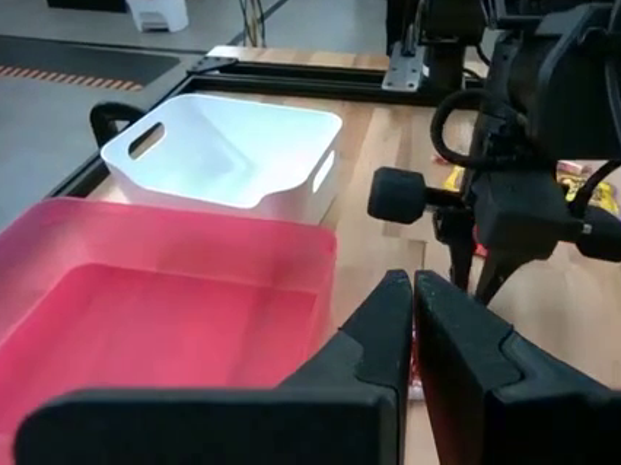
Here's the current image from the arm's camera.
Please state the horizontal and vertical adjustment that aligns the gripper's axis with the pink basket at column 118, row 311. Left by 21.5 cm, then down by 15.4 cm.
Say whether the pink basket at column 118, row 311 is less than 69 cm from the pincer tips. Yep.
